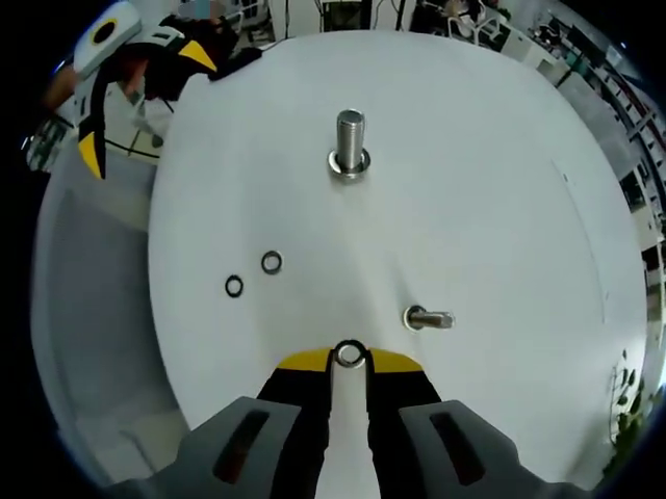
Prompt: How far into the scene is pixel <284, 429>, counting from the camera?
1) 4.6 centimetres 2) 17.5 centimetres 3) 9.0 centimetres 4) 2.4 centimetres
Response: 1

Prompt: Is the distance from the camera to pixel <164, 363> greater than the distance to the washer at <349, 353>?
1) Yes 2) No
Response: 1

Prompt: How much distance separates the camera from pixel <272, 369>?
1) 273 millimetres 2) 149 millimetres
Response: 2

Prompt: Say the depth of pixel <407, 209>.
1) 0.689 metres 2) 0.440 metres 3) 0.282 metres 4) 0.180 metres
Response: 4

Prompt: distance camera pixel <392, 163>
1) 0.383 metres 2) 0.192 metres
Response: 2

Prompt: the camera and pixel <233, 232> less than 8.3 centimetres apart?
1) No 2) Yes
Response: 1

